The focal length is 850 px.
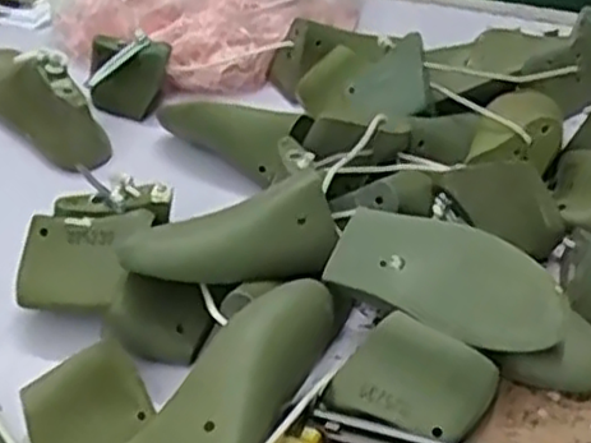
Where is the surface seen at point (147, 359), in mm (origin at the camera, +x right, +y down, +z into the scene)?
(-116, 108, 671)

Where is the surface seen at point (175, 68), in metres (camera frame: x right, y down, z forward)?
(-0.135, -0.173, 0.959)

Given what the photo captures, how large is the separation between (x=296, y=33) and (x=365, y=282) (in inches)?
15.90

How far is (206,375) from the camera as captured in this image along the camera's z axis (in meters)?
0.57

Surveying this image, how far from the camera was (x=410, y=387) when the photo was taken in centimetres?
61.1

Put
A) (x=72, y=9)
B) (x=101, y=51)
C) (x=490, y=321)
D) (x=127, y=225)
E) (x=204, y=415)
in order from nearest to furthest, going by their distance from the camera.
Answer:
(x=204, y=415), (x=490, y=321), (x=127, y=225), (x=101, y=51), (x=72, y=9)

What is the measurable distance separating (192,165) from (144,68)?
121 mm

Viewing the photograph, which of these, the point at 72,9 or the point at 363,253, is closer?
the point at 363,253

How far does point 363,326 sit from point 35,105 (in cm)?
42.0

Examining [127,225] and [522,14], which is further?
[522,14]

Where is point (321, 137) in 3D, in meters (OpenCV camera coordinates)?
(0.024, -0.079, 0.792)

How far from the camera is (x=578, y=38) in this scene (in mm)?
905

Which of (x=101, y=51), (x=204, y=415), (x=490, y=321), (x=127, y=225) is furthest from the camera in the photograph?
(x=101, y=51)

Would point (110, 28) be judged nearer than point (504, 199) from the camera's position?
No

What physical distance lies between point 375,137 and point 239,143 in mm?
156

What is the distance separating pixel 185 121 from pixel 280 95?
149 mm

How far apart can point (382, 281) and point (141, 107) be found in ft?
1.35

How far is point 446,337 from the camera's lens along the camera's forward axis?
61.0 cm

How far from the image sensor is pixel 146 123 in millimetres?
935

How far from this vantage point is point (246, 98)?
99.0 cm

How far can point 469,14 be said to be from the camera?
113.7 centimetres

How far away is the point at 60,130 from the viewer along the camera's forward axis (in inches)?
33.94

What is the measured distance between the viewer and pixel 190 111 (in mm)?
852
